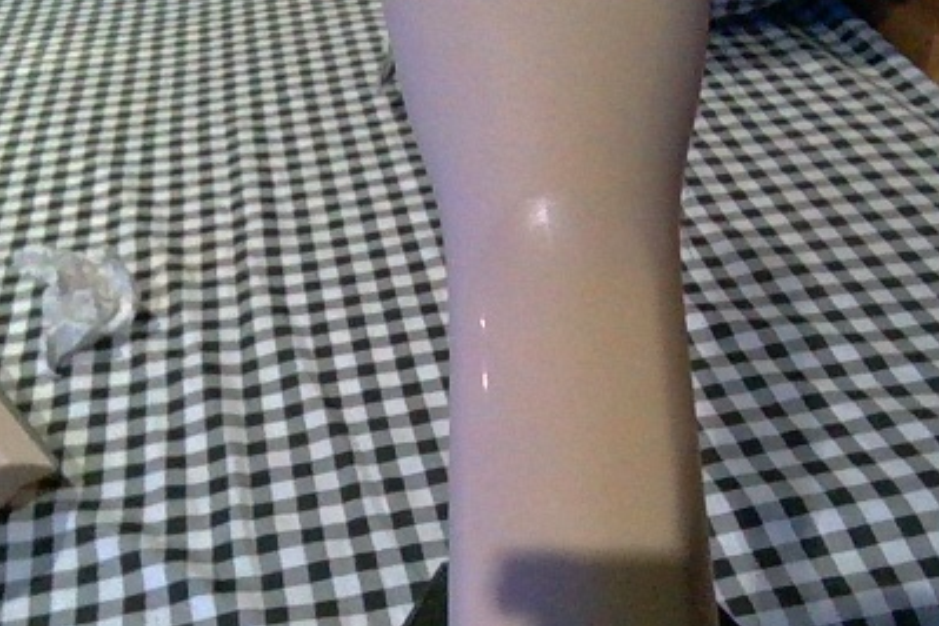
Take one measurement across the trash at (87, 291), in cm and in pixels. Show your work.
True size ≈ 5.4 cm
Endpoints: (40, 308), (131, 276)
Size in the image = sqrt((131 - 40)^2 + (308 - 276)^2) = 96 px
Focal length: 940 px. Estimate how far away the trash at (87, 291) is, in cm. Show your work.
Distance from the camera = focal length * true size / size in the image = 940 * 5.4 / 96 = 52.9 cm
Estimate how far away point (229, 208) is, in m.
0.633
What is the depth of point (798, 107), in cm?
67.1
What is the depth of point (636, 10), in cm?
9.3
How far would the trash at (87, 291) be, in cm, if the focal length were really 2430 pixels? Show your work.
Distance from the camera = focal length * true size / size in the image = 2430 * 5.4 / 96 = 136.7 cm
